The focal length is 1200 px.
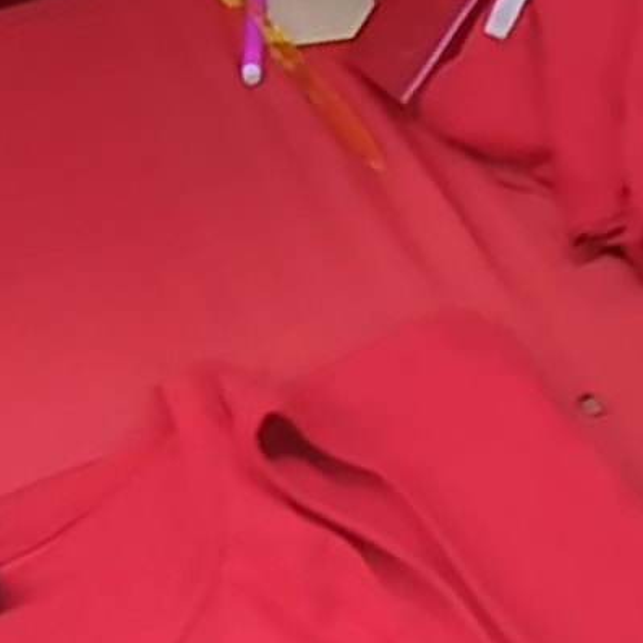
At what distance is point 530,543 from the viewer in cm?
45.9

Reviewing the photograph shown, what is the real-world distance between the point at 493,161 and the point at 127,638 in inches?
11.36

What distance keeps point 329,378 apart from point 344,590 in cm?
9.1

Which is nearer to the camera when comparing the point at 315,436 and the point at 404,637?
the point at 404,637

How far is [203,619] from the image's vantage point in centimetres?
46.2

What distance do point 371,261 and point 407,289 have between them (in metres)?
0.024

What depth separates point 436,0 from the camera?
0.613 metres

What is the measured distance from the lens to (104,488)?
1.644 ft

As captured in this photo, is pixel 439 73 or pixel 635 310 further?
pixel 439 73

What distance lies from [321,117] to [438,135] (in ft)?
0.208

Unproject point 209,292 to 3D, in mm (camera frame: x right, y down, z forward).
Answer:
(-52, -13, 566)

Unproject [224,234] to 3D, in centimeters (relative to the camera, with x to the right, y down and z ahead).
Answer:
(-4.7, -4.2, 59.0)

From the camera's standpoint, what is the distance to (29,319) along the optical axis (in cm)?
57.4

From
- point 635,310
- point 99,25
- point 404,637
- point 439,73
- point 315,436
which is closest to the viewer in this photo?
point 404,637

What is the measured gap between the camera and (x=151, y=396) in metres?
0.522

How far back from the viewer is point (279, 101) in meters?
0.639

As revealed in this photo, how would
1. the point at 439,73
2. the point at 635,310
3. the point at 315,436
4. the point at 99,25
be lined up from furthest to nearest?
the point at 99,25 > the point at 439,73 > the point at 635,310 > the point at 315,436

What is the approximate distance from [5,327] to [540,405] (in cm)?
25.3

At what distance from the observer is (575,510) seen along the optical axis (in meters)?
0.466

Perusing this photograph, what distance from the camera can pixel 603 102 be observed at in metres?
0.540

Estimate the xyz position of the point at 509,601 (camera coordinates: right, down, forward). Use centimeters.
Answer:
(7.0, 10.5, 44.4)

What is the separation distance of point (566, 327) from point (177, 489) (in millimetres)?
185

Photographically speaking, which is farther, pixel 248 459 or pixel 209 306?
pixel 209 306
